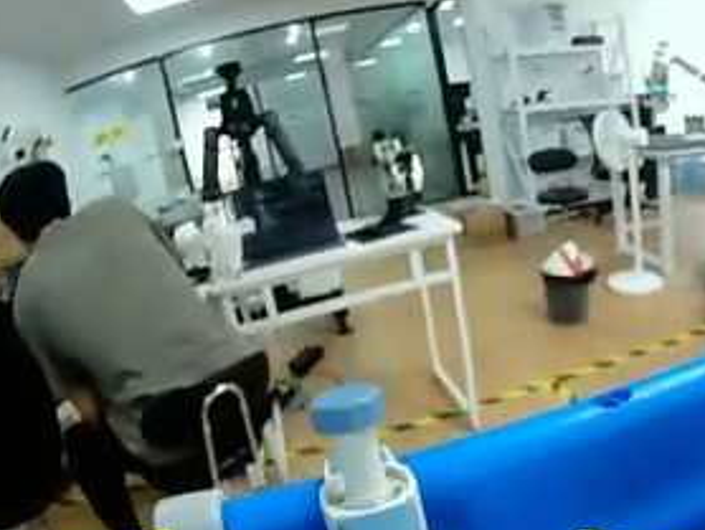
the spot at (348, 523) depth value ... 0.115 meters
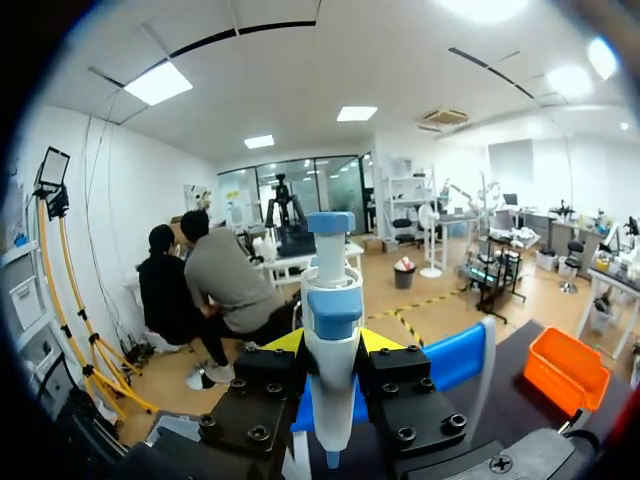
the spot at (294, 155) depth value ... 5.213 meters
